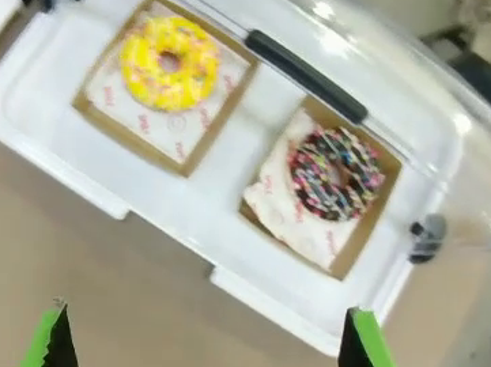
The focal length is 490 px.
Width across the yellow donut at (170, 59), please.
9.2 centimeters
